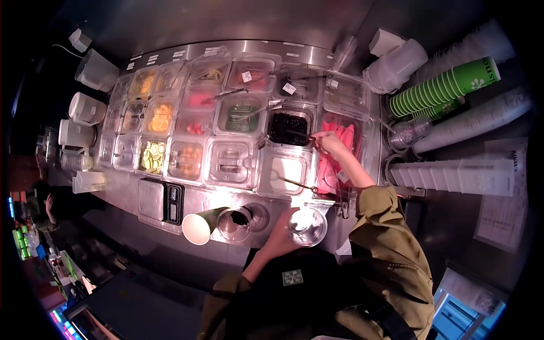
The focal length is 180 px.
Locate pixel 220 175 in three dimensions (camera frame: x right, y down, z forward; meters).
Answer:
(-0.175, 0.016, 0.546)

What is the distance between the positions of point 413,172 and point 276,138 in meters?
0.48

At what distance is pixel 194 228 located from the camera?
41.5 centimetres

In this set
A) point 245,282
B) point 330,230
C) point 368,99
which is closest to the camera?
point 245,282

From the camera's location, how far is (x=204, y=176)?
54.6 centimetres

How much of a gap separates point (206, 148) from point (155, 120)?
1.011 ft

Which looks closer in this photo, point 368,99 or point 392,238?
point 392,238

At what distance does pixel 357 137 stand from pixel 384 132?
122mm

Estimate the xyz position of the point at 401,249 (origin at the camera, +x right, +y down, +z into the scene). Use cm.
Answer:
(24.1, 14.8, 24.2)

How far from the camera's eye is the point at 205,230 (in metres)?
0.41

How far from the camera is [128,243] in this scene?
1273mm

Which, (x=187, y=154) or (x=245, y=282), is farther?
(x=187, y=154)

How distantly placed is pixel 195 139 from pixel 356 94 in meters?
0.60

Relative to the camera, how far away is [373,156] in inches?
21.81

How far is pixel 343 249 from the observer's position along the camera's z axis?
561mm

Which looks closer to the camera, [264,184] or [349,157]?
[349,157]

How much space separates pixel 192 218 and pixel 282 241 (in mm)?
240

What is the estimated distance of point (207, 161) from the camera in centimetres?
54.5

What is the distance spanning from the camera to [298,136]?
61.3 centimetres

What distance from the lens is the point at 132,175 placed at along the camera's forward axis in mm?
561

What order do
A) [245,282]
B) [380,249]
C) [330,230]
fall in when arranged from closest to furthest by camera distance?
[380,249], [245,282], [330,230]

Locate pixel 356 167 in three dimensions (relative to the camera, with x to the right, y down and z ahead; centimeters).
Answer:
(20.1, -0.8, 39.5)

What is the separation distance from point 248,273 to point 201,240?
154mm
